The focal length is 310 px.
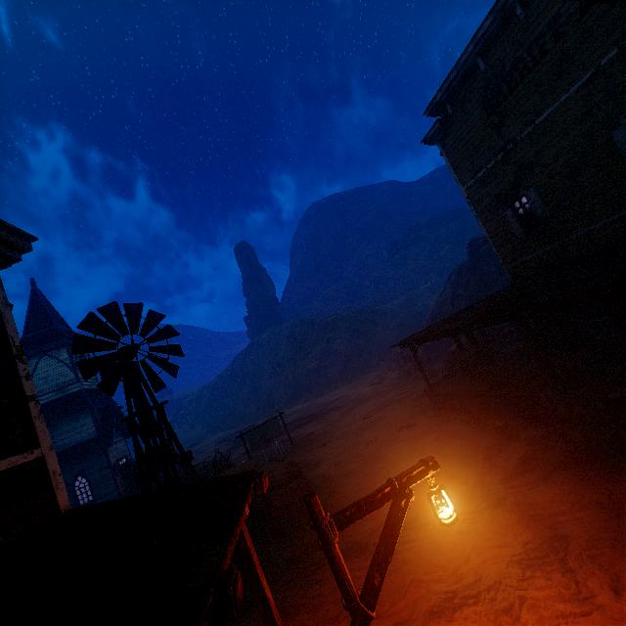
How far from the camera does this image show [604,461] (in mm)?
7113

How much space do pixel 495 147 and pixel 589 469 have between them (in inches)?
444

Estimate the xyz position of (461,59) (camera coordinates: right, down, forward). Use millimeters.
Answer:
(5618, -9624, 11867)

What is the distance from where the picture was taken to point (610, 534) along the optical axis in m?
5.35

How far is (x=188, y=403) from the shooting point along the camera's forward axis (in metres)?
72.6

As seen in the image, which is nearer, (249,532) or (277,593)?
(277,593)

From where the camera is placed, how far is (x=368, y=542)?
7.88m

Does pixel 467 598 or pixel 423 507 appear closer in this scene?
pixel 467 598

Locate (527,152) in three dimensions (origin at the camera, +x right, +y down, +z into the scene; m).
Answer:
(7.68, -5.76, 11.20)

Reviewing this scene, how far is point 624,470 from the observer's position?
6.59m

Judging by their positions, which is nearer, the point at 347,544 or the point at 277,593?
the point at 277,593

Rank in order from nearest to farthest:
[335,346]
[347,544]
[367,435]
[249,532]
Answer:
[347,544] → [249,532] → [367,435] → [335,346]

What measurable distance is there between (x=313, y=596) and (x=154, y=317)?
822 cm

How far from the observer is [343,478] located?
40.3 feet

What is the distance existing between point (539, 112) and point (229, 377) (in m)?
67.2

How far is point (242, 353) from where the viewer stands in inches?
2982

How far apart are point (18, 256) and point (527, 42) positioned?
14743 mm

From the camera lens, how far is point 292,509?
10242 millimetres

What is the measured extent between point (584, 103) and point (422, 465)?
39.1 feet

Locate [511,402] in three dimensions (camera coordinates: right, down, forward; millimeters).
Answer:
(6902, 3119, 10906)

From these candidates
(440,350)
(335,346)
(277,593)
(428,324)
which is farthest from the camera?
(335,346)

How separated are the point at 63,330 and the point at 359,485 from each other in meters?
25.0

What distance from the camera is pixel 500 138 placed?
39.1ft
